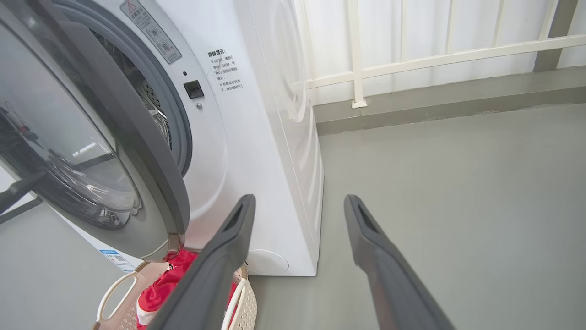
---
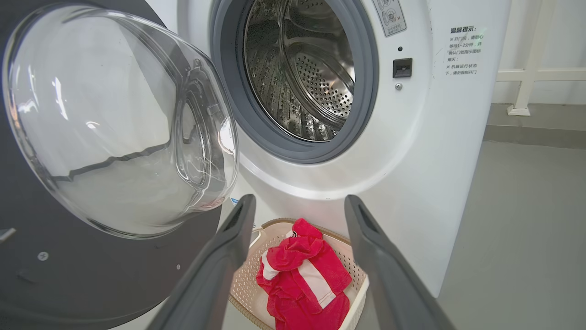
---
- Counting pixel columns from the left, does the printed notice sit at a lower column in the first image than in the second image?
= yes
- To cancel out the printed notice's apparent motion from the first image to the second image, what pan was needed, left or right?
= right
